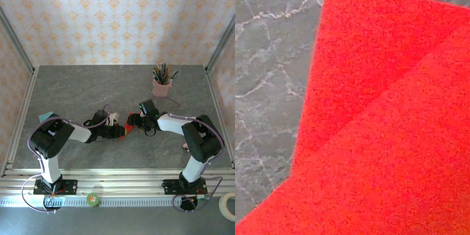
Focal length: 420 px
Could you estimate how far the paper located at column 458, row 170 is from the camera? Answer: The camera is 7.4 centimetres from the paper located at column 458, row 170.
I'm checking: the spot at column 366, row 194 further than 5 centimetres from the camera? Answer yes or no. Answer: Yes
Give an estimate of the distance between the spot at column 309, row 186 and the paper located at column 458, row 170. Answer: Looks like 3.3 centimetres.
